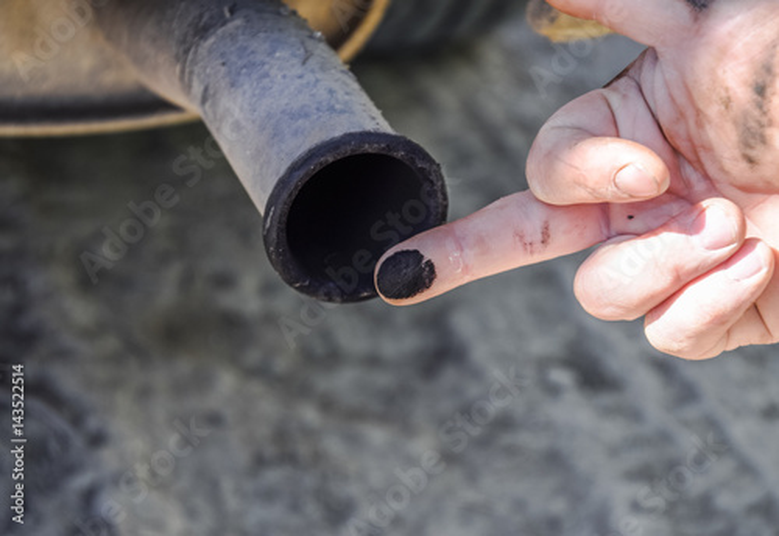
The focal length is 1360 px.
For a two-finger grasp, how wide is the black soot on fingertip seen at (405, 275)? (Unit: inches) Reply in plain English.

The span of the black soot on fingertip seen at (405, 275) from edge to edge is 0.6 inches.

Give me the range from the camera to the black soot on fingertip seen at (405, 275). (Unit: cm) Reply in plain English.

From the viewpoint of this photo, the black soot on fingertip seen at (405, 275) is 31.1 centimetres away.

